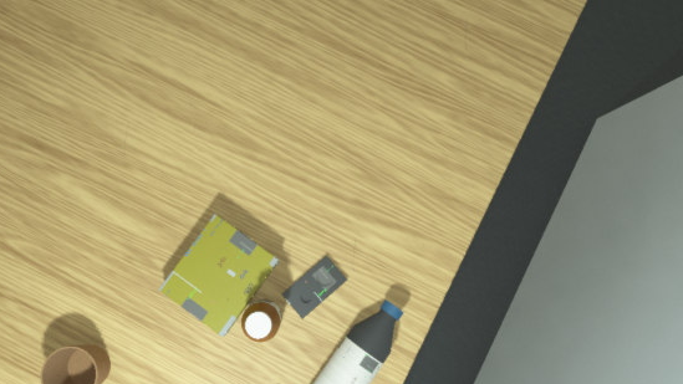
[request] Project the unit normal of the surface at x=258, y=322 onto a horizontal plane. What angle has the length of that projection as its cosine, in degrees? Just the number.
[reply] 89
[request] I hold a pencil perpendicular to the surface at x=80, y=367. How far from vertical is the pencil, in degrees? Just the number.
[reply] 0
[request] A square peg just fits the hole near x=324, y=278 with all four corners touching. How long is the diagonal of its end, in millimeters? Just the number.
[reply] 22
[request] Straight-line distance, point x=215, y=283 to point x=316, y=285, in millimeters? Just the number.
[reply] 139
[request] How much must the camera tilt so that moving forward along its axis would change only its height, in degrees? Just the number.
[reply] 8
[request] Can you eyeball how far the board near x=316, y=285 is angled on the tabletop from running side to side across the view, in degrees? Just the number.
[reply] 41
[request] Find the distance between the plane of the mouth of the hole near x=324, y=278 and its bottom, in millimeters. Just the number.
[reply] 4
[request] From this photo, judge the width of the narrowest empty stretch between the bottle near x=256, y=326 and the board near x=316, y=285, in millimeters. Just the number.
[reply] 13
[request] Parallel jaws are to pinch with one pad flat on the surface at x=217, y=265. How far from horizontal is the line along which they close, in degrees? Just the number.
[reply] 90
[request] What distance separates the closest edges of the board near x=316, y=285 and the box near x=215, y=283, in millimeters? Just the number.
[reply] 29
